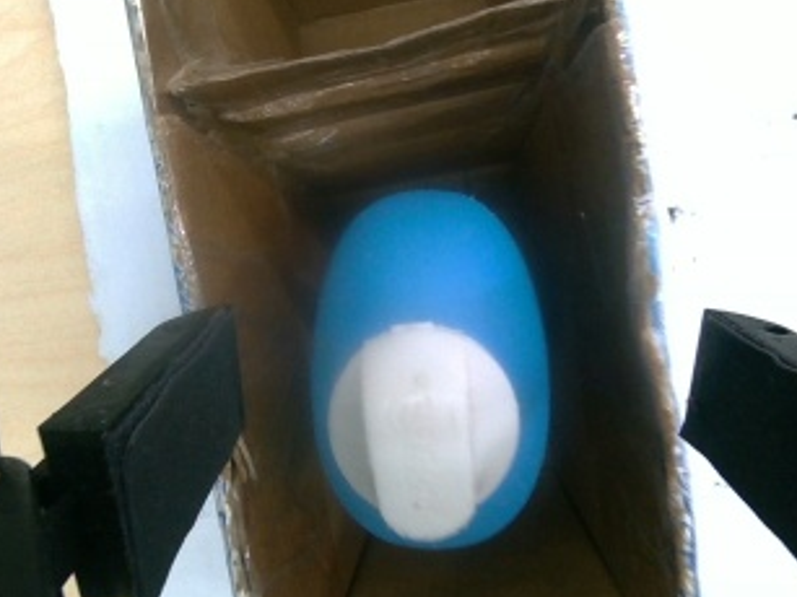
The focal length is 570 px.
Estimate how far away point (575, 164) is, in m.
0.152
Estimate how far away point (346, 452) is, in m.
0.100
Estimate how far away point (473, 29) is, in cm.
12.8
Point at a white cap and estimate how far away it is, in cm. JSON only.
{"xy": [424, 406], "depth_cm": 8.8}
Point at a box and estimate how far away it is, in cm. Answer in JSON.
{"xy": [343, 94], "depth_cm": 15.2}
